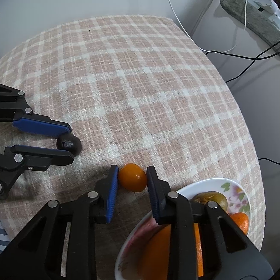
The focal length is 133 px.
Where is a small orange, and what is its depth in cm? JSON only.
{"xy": [132, 177], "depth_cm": 10.9}
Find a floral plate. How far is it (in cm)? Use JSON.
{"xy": [235, 194], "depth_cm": 10.7}
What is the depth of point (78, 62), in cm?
15.9
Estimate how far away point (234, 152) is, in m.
0.155
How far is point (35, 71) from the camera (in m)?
0.146
